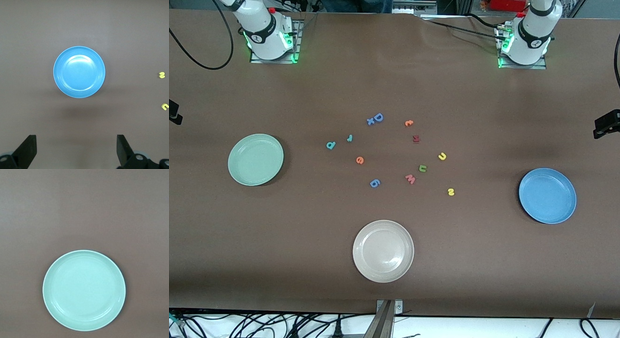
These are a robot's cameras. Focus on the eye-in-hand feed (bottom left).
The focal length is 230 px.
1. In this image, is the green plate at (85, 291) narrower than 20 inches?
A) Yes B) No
A
